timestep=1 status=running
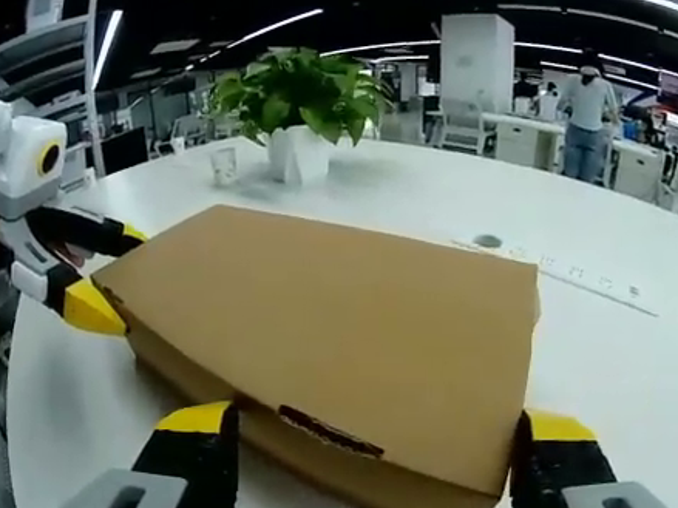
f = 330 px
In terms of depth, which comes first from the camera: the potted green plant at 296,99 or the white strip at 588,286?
The white strip.
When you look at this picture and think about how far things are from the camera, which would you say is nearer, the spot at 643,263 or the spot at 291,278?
The spot at 291,278.
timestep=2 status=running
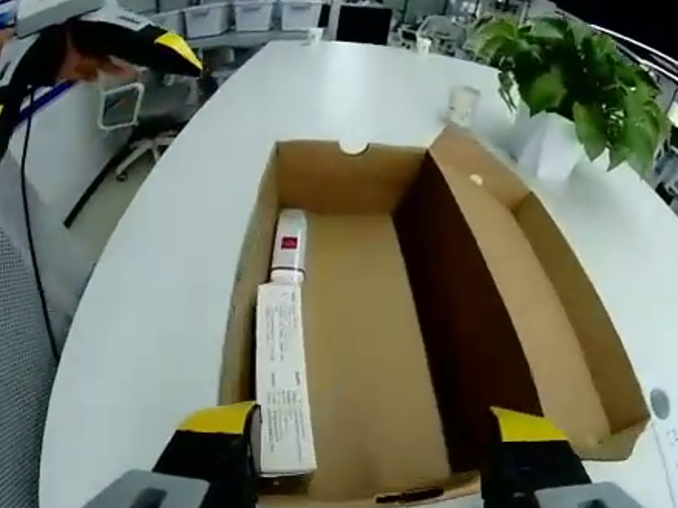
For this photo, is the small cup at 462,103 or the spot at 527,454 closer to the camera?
The spot at 527,454.
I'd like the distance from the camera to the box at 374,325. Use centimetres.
Approximately 26.4cm.
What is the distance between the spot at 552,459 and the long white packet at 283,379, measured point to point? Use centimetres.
Approximately 13.3cm.
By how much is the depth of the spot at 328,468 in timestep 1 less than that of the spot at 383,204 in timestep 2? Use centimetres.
24.6cm.
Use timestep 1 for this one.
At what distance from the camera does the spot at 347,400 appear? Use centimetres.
Approximately 10.2cm.
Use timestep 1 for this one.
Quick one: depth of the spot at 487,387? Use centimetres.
Approximately 9.9cm.
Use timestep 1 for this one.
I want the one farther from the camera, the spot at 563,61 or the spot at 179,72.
The spot at 179,72.
